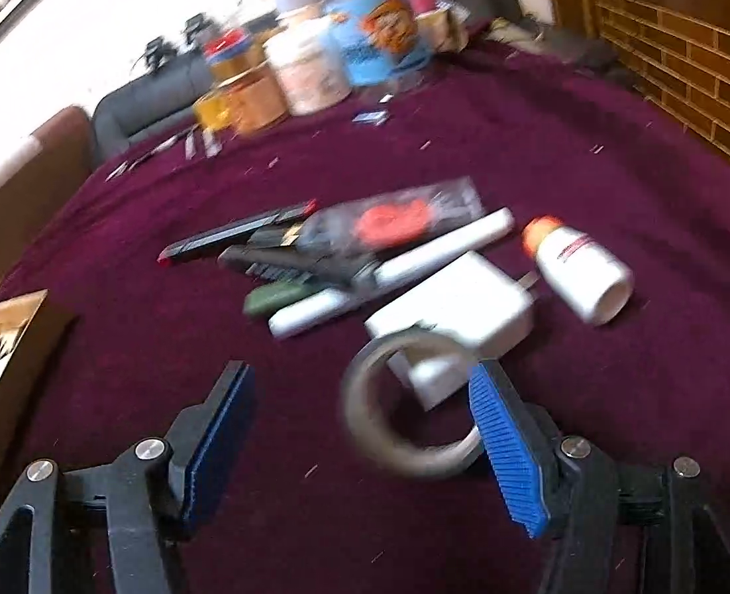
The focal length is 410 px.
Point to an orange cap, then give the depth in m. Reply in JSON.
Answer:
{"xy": [542, 233], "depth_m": 0.194}

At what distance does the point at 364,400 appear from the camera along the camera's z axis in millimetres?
148

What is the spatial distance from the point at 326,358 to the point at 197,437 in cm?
12.9

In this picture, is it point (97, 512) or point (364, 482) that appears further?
point (364, 482)

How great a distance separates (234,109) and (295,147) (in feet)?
0.439

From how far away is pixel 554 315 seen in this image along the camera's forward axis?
0.589 feet

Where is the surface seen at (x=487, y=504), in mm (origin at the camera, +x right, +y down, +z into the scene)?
(46, 78, 134)

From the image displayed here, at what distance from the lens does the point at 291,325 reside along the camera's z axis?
0.217m

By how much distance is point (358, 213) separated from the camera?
0.773 ft

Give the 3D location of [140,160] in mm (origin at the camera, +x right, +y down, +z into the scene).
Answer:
(-390, -229, 603)

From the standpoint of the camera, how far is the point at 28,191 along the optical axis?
3.826 ft

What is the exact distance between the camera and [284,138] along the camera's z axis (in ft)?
1.431

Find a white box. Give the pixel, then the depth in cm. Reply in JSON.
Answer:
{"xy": [469, 317], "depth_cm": 16.1}

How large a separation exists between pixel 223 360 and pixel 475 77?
362 millimetres

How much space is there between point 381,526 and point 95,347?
0.268 meters

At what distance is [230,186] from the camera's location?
394 mm

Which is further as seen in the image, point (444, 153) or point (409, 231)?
point (444, 153)

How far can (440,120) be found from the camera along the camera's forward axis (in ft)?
1.135

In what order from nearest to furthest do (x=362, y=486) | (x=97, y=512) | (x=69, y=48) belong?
1. (x=97, y=512)
2. (x=362, y=486)
3. (x=69, y=48)
